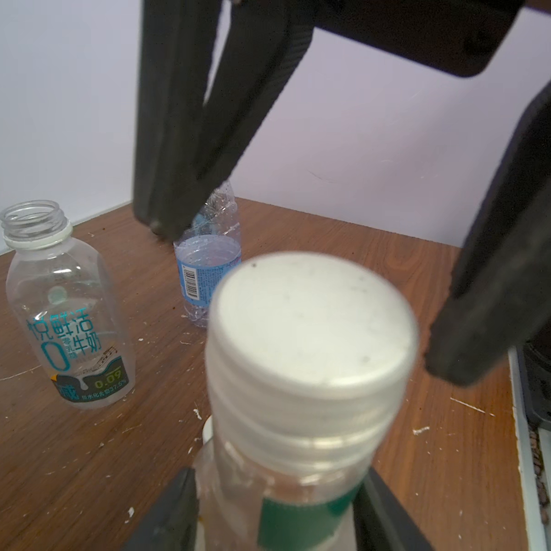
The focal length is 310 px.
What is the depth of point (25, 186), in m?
0.503
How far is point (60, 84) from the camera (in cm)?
50.4
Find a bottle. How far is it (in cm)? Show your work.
Pixel: (61, 295)
Endpoints: (21, 202), (109, 403)
Size in pixels = √((109 − 21)² + (403 − 202)²) = 219 px
Actual size ≈ 16.3 cm
Distance from the camera = focal length × actual size / size in pixels = 310 × 16.3 / 219 = 23.1 cm
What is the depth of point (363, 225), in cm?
61.3
